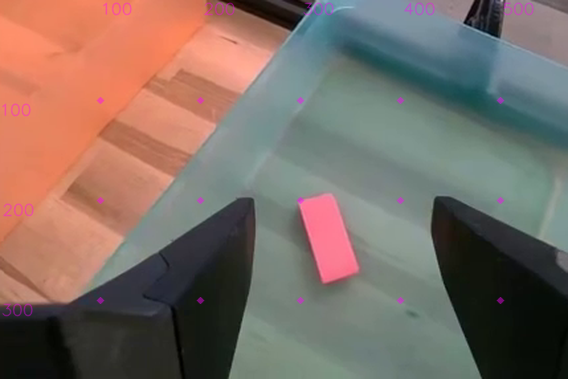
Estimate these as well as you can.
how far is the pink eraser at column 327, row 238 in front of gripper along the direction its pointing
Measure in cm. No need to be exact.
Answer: 11 cm.
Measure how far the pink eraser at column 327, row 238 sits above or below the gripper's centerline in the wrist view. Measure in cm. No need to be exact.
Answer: Down: 8 cm.
